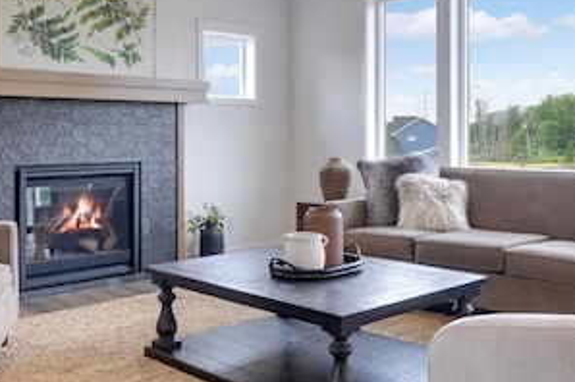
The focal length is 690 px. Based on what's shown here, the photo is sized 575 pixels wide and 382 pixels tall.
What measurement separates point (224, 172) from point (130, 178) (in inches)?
38.6

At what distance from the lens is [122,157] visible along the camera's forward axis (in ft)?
17.1

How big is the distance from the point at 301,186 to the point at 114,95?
2.12 meters

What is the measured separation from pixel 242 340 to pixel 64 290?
75.0 inches

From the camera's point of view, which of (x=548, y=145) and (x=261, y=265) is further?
(x=548, y=145)

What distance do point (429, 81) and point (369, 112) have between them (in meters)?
0.62

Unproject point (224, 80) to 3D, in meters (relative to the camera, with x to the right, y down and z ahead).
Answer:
(-0.55, -0.99, 6.11)

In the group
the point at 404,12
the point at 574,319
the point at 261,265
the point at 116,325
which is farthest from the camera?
the point at 404,12

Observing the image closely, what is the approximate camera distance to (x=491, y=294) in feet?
12.8

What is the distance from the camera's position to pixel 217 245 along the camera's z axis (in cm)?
560

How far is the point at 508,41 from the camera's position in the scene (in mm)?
4995

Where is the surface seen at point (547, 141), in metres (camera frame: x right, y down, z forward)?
(1.84, -0.35, 4.81)

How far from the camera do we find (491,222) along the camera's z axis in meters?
4.56

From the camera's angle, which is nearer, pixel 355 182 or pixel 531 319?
pixel 531 319

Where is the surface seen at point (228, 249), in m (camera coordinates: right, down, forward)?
(-0.51, 0.50, 6.06)

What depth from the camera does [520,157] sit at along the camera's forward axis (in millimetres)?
4970

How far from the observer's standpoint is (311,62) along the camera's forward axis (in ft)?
20.7

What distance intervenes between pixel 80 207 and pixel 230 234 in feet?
4.77

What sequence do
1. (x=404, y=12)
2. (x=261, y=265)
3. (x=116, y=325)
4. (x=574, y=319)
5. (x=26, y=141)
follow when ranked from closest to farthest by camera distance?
(x=574, y=319), (x=261, y=265), (x=116, y=325), (x=26, y=141), (x=404, y=12)

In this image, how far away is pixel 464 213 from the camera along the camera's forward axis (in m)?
4.56

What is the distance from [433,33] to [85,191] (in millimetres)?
2960

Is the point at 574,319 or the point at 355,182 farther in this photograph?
the point at 355,182

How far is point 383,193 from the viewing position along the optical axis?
4.72 meters
